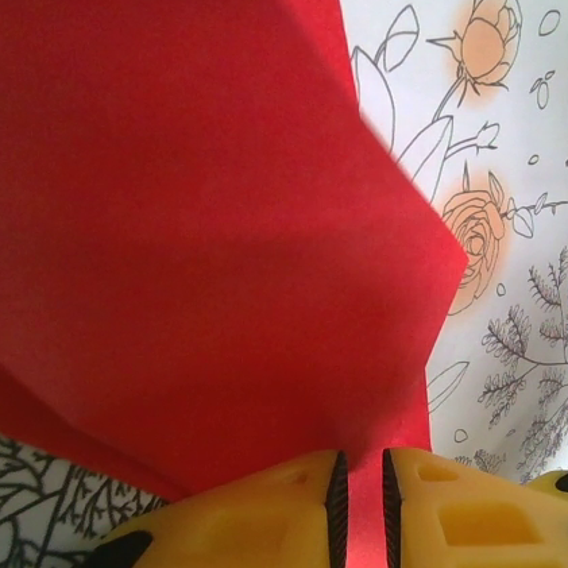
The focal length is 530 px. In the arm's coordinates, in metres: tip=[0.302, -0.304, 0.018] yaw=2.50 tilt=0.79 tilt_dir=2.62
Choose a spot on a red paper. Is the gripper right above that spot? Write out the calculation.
Red paper: pixel (200, 277)
Where the gripper would land: (350, 461)
Error right in the picture ~ -0.025 m
Error up in the picture ~ 0.042 m
Picture right, in the arm's axes = (cos(yaw), sin(yaw)) = (cos(2.50), sin(2.50)) = (-0.801, 0.598)
Picture up, in the arm's axes = (-sin(yaw), cos(yaw)) = (-0.598, -0.801)
Move = error right * picture right + error up * picture up = -0.025 * (-0.801, 0.598) + 0.042 * (-0.598, -0.801) = (-0.005, -0.049) m
Goal = tip + move = (0.302, -0.304) + (-0.005, -0.049) = (0.297, -0.353) m
Length of the move = sqrt((-0.005)**2 + (-0.049)**2) = 0.049 m
Lined up (within 0.02 m)? 0.049 >= 0.02, so no
